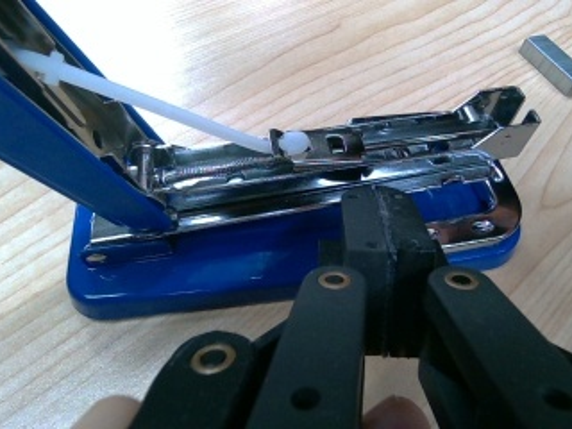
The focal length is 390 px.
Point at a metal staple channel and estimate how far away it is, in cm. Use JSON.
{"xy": [567, 75], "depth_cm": 18.0}
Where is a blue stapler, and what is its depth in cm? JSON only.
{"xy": [204, 222], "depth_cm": 10.0}
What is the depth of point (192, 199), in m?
0.097
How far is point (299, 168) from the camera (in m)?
0.100
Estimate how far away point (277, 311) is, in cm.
11.0
